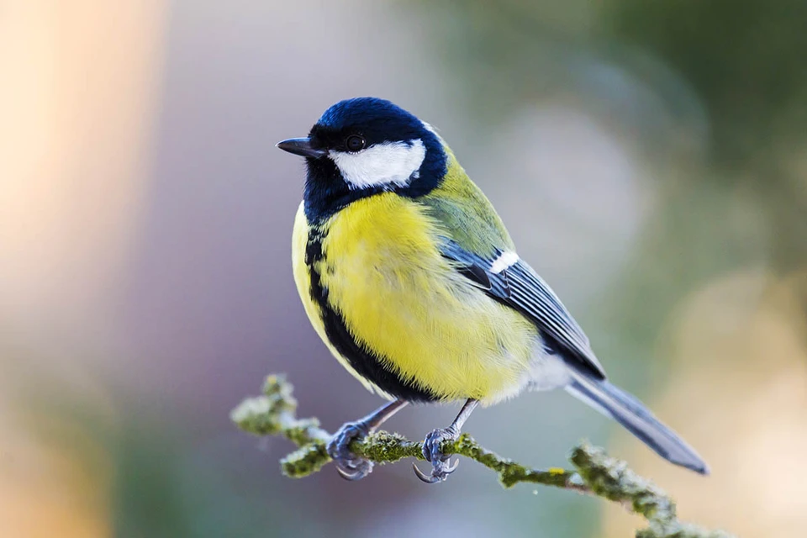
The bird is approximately 6.6 cm in width.
